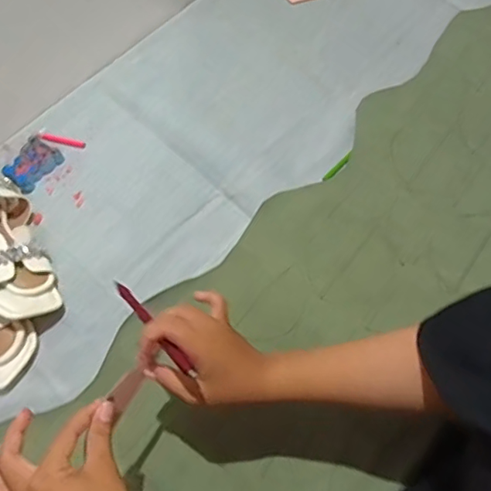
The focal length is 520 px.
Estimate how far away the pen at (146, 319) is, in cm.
47.3
